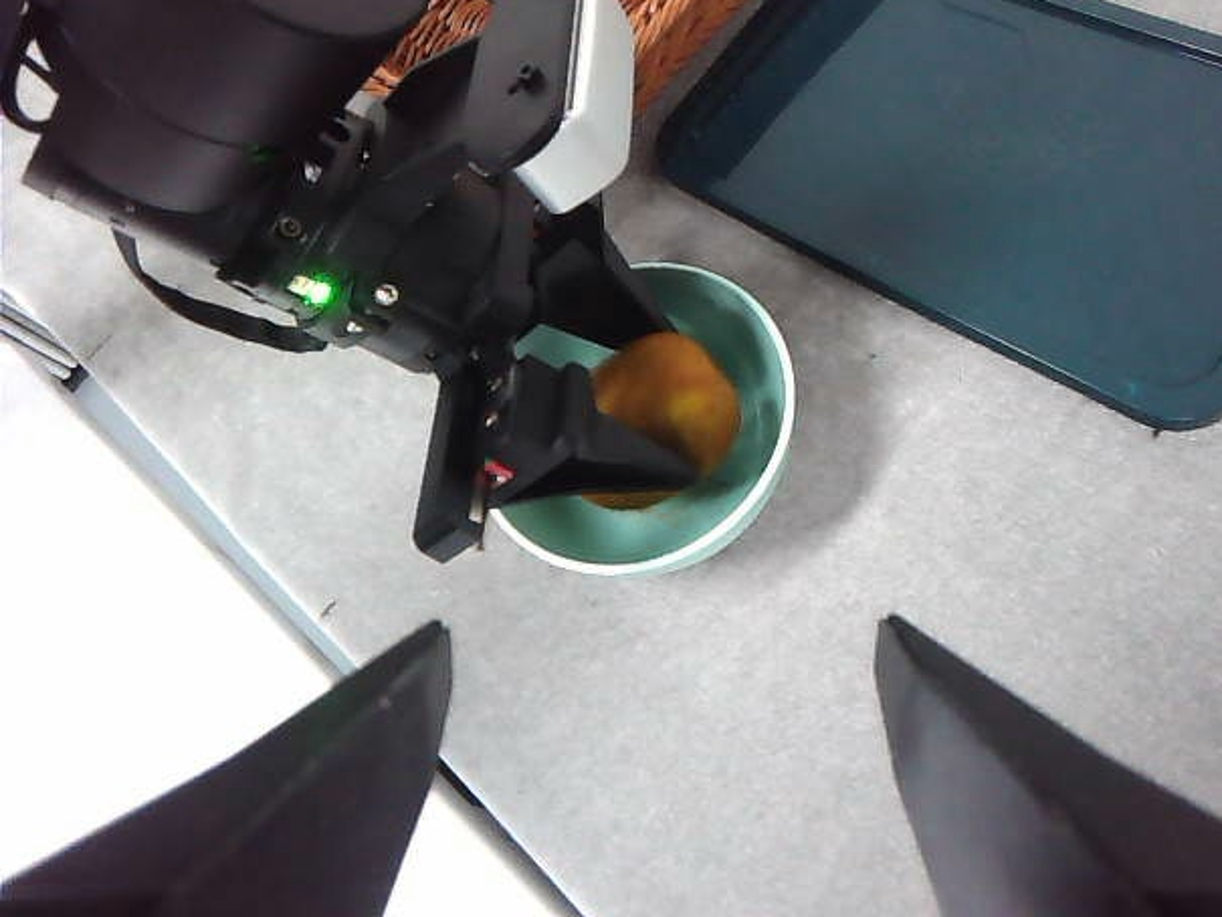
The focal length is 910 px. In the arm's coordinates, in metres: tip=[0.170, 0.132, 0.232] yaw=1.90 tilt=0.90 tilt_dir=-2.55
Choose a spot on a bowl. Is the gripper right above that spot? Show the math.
Bowl: at (762, 380)
Spot straight below the gripper: (854, 805)
Error right in the picture ≈ -0.017 m
Error up in the picture ≈ 0.145 m
Picture right, in the arm's axes = (cos(yaw), sin(yaw)) = (cos(1.90), sin(1.90)) = (-0.323, 0.946)
Picture up, in the arm's axes = (-sin(yaw), cos(yaw)) = (-0.946, -0.323)
Move = error right × picture right + error up × picture up = -0.017 × (-0.323, 0.946) + 0.145 × (-0.946, -0.323) = (-0.132, -0.063) m
New position = tip + move = (0.170, 0.132) + (-0.132, -0.063) = (0.038, 0.069) m
Distance to move = √((-0.132)² + (-0.063)²) = 0.146 m
Lined up (within 0.02 m)? 0.146 ≥ 0.02, so no
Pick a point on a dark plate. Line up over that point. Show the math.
Dark plate: at (990, 172)
Spot straight below the gripper: (854, 805)
Error right in the picture ≈ 0.079 m
Error up in the picture ≈ 0.240 m
Picture right, in the arm's axes = (cos(yaw), sin(yaw)) = (cos(1.90), sin(1.90)) = (-0.323, 0.946)
Picture up, in the arm's axes = (-sin(yaw), cos(yaw)) = (-0.946, -0.323)
Move = error right × picture right + error up × picture up = 0.079 × (-0.323, 0.946) + 0.240 × (-0.946, -0.323) = (-0.253, -0.003) m
New position = tip + move = (0.170, 0.132) + (-0.253, -0.003) = (-0.083, 0.129) m
Distance to move = √((-0.253)² + (-0.003)²) = 0.253 m
Lined up to begin with (within 0.02 m)? 0.253 ≥ 0.02, so no
